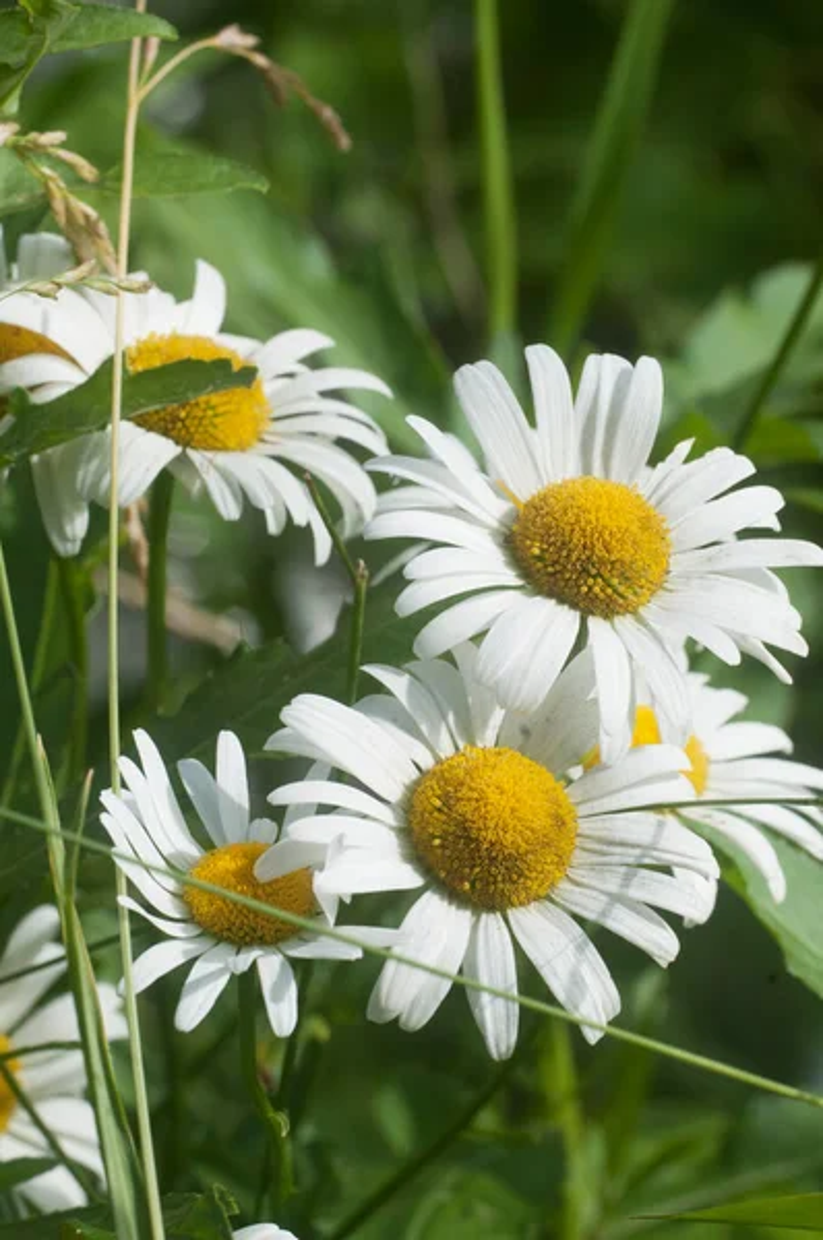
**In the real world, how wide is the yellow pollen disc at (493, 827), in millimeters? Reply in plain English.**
Measured across, the yellow pollen disc at (493, 827) comes to 17 mm.

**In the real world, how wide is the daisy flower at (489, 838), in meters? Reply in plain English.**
The estimated width of the daisy flower at (489, 838) is 0.046 m.

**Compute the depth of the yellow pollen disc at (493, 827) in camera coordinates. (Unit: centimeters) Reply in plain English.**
The yellow pollen disc at (493, 827) has a depth from the camera of 25.0 cm.

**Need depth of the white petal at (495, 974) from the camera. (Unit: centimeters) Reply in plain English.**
From the viewpoint of this photo, the white petal at (495, 974) is 24.5 cm away.

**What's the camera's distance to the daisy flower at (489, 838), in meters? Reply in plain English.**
Measured from the camera, the daisy flower at (489, 838) is 0.251 m away.

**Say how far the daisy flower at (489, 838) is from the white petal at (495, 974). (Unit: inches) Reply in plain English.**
Measured point to point, the daisy flower at (489, 838) and the white petal at (495, 974) are 0.6 in apart.

